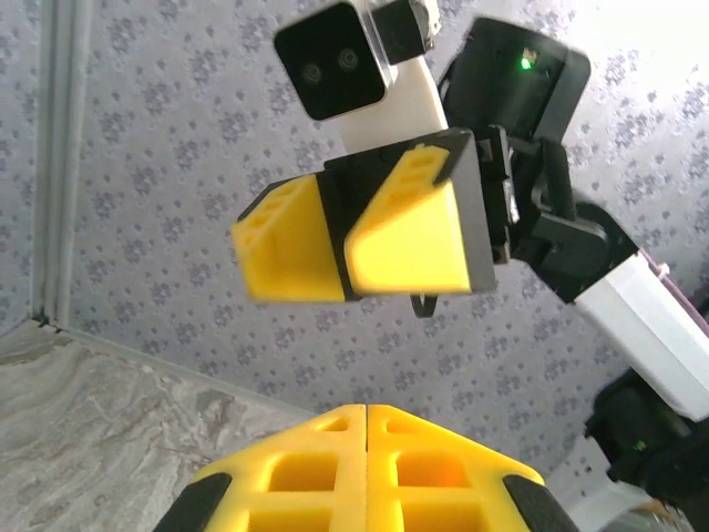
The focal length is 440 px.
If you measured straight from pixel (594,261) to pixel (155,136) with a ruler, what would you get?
About 62.2 centimeters

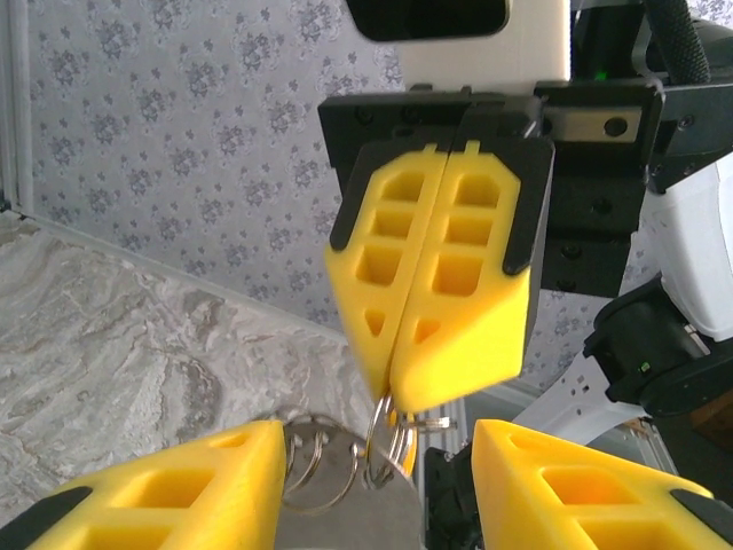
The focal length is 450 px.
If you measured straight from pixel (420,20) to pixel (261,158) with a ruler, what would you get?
About 57.9 centimeters

